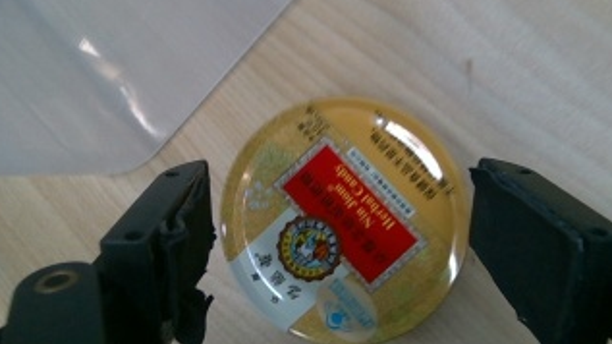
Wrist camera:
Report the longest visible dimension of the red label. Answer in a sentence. I'd say 3.6 cm.
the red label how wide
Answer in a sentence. I'd estimate 1.4 cm.
